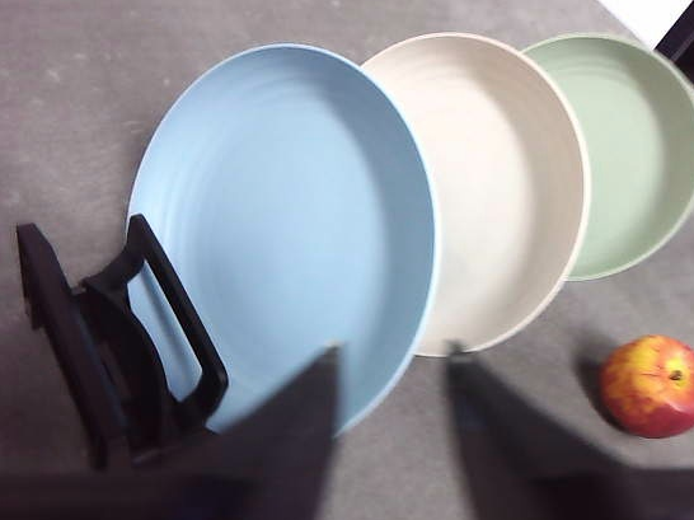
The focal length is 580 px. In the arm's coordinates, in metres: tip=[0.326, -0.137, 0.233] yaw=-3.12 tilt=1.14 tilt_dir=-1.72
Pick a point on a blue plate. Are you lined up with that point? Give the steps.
Blue plate: at (281, 188)
Spot straight below the gripper: below the picture
Offset right in the picture: about -0.027 m
Offset up in the picture: about 0.162 m
Picture right, in the arm's axes = (cos(yaw), sin(yaw)) = (cos(-3.12), sin(-3.12)) = (-1.000, -0.022)
Picture up, in the arm's axes = (-sin(yaw), cos(yaw)) = (0.022, -1.000)
Move = offset right * picture right + offset up * picture up = -0.027 * (-1.000, -0.022) + 0.162 * (0.022, -1.000) = (0.031, -0.161) m
New position = tip + move = (0.326, -0.137) + (0.031, -0.161) = (0.357, -0.298) m
Distance to move = sqrt(0.031^2 + (-0.161)^2) = 0.164 m
Lined up (within 0.02 m)? 0.164 >= 0.02, so no
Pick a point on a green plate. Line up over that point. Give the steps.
Green plate: at (632, 102)
Spot straight below the gripper: below the picture
Offset right in the picture: about 0.228 m
Offset up in the picture: about 0.327 m
Picture right, in the arm's axes = (cos(yaw), sin(yaw)) = (cos(-3.12), sin(-3.12)) = (-1.000, -0.022)
Picture up, in the arm's axes = (-sin(yaw), cos(yaw)) = (0.022, -1.000)
Move = offset right * picture right + offset up * picture up = 0.228 * (-1.000, -0.022) + 0.327 * (0.022, -1.000) = (-0.221, -0.332) m
New position = tip + move = (0.326, -0.137) + (-0.221, -0.332) = (0.105, -0.469) m
Distance to move = sqrt((-0.221)^2 + (-0.332)^2) = 0.399 m
Lined up before the move (within 0.02 m)? 0.399 >= 0.02, so no
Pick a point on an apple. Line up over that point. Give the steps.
Apple: at (657, 383)
Spot straight below the gripper: below the picture
Offset right in the picture: about 0.260 m
Offset up in the picture: about 0.136 m
Picture right, in the arm's axes = (cos(yaw), sin(yaw)) = (cos(-3.12), sin(-3.12)) = (-1.000, -0.022)
Picture up, in the arm's axes = (-sin(yaw), cos(yaw)) = (0.022, -1.000)
Move = offset right * picture right + offset up * picture up = 0.260 * (-1.000, -0.022) + 0.136 * (0.022, -1.000) = (-0.257, -0.142) m
New position = tip + move = (0.326, -0.137) + (-0.257, -0.142) = (0.069, -0.279) m
Distance to move = sqrt((-0.257)^2 + (-0.142)^2) = 0.294 m
Lined up before the move (within 0.02 m)? 0.294 >= 0.02, so no
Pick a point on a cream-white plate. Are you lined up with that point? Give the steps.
Cream-white plate: at (496, 131)
Spot straight below the gripper: below the picture
Offset right in the picture: about 0.094 m
Offset up in the picture: about 0.226 m
Picture right, in the arm's axes = (cos(yaw), sin(yaw)) = (cos(-3.12), sin(-3.12)) = (-1.000, -0.022)
Picture up, in the arm's axes = (-sin(yaw), cos(yaw)) = (0.022, -1.000)
Move = offset right * picture right + offset up * picture up = 0.094 * (-1.000, -0.022) + 0.226 * (0.022, -1.000) = (-0.089, -0.228) m
New position = tip + move = (0.326, -0.137) + (-0.089, -0.228) = (0.237, -0.365) m
Distance to move = sqrt((-0.089)^2 + (-0.228)^2) = 0.245 m
Lined up (within 0.02 m)? 0.245 >= 0.02, so no
